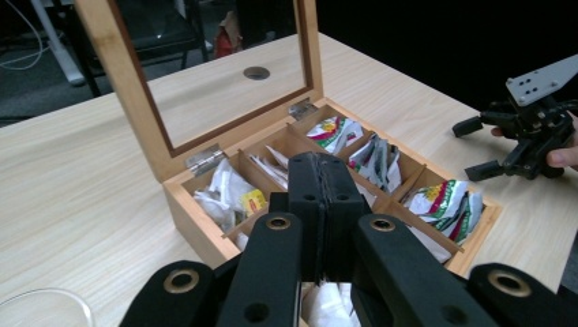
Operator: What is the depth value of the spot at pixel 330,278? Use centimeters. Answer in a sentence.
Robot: From the viewpoint of this photo, the spot at pixel 330,278 is 8.5 centimeters away.
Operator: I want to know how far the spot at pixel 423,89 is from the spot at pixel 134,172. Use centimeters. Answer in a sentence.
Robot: As the crow flies, the spot at pixel 423,89 to the spot at pixel 134,172 is 52.1 centimeters.
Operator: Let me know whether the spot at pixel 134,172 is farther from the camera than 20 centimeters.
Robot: Yes.
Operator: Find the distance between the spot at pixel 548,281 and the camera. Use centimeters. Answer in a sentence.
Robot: The spot at pixel 548,281 has a depth from the camera of 31.4 centimeters.
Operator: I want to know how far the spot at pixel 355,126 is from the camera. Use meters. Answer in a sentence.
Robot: The distance from the camera to the spot at pixel 355,126 is 0.344 meters.
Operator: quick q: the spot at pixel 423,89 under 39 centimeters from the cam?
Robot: No.
